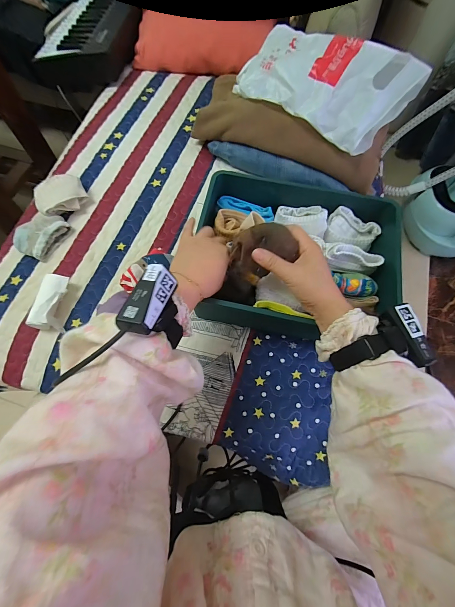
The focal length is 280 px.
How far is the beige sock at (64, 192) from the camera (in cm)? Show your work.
Opposite edges: (33, 197), (89, 197)
Physical span: about 10.8 cm
Apparent span = 89 - 33 = 56 px
Distance = focal length * physical span / apparent span = 280 * 10.8 / 56 = 54.0 cm
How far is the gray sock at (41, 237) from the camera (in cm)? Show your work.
Opposite edges: (59, 215), (23, 255)
Physical span: about 9.9 cm
Apparent span = sqrt((59 - 23)^2 + (255 - 215)^2) = 54 px
Distance = focal length * physical span / apparent span = 280 * 9.9 / 54 = 51.3 cm
